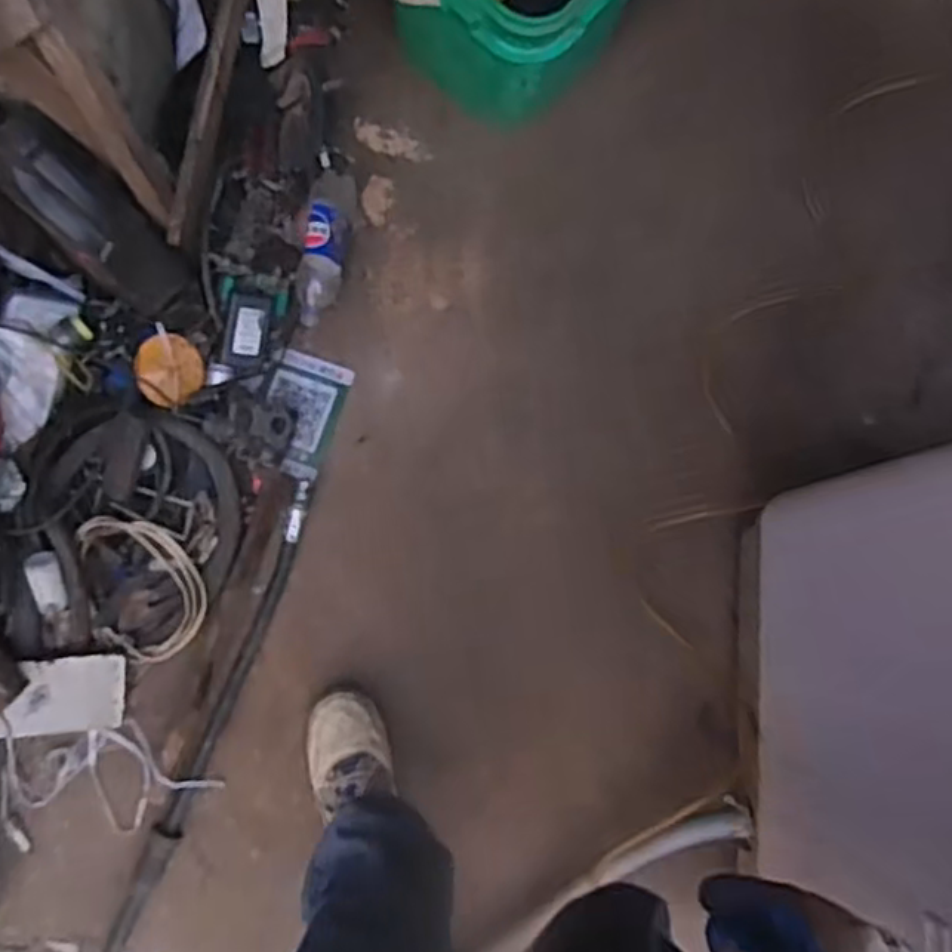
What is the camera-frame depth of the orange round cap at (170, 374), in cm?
129.7
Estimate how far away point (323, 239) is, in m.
1.335
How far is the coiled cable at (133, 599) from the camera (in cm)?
126.2
